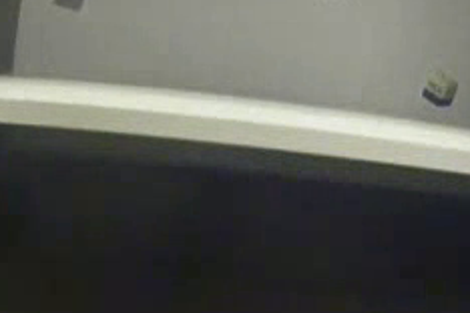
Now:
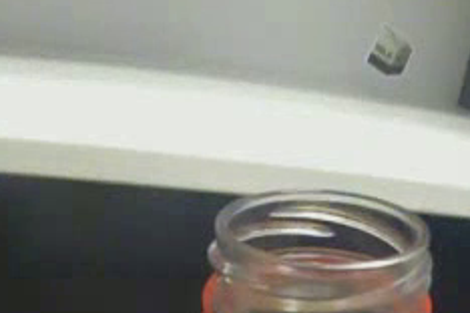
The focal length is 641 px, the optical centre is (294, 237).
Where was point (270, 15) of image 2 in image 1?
[339, 57]
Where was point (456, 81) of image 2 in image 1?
out of view
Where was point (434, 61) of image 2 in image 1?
out of view
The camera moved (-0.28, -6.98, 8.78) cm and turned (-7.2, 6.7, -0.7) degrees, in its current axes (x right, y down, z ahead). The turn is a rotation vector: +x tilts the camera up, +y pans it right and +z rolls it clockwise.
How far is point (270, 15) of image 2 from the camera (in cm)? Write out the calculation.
Match in image 1: (339, 57)
Lens distortion: too large to triangulate
Estimated depth ≈ 47.1 cm
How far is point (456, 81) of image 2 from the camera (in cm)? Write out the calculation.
Match in image 1: out of view, so can't triangulate
Estimated depth ≈ 53.8 cm
